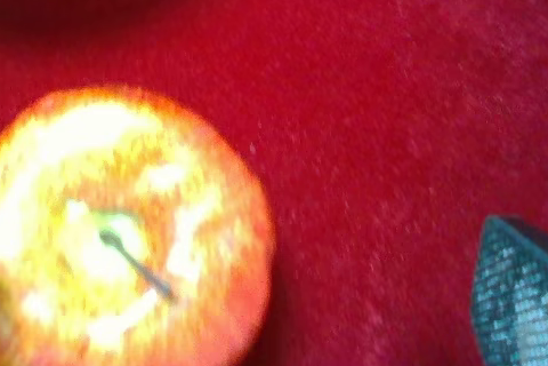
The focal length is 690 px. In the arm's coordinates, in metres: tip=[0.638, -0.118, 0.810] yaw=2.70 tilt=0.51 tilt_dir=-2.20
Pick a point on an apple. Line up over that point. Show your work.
Apple: pixel (114, 235)
Going straight down, the gripper lands at: (203, 263)
Offset right in the picture ≈ -0.018 m
Offset up in the picture ≈ 0.006 m
Picture right, in the arm's axes = (cos(yaw), sin(yaw)) = (cos(2.70), sin(2.70)) = (-0.904, 0.427)
Picture up, in the arm's axes = (-sin(yaw), cos(yaw)) = (-0.427, -0.904)
Move = offset right · picture right + offset up · picture up = -0.018 · (-0.904, 0.427) + 0.006 · (-0.427, -0.904) = (0.014, -0.013) m
New position = tip + move = (0.638, -0.118) + (0.014, -0.013) = (0.652, -0.131) m
Length of the move = √(0.014² + (-0.013)²) = 0.019 m
Lined up before the move (within 0.02 m)? 0.019 < 0.02, so yes
